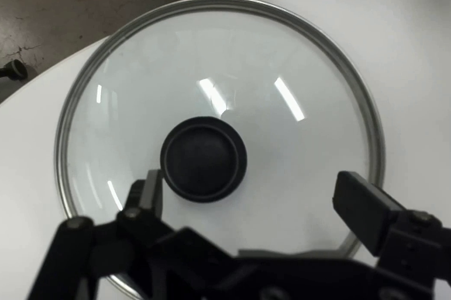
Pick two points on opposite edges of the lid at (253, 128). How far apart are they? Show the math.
Physical size ≈ 24.3 cm
Endpoints: (71, 88), (384, 158)
Size in the image = √((384 − 71)² + (158 − 88)²) = 321 px
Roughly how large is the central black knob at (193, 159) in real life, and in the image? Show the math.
Physical size ≈ 5.8 cm
Endpoints: (160, 159), (246, 159)
Size in the image = 246 − 160 = 86 px
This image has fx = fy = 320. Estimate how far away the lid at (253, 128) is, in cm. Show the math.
Distance from the camera = focal length × physical size / size in the image = 320 × 24.3 / 321 = 24.2 cm
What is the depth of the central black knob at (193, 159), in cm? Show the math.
Distance from the camera = focal length × physical size / size in the image = 320 × 5.8 / 86 = 21.6 cm
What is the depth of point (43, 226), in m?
0.275
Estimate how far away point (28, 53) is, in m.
1.144
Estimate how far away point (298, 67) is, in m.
0.238
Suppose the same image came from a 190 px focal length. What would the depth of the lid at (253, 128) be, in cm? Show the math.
Distance from the camera = focal length × physical size / size in the image = 190 × 24.3 / 321 = 14.4 cm
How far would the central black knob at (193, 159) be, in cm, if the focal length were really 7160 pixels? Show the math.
Distance from the camera = focal length × physical size / size in the image = 7160 × 5.8 / 86 = 482.9 cm
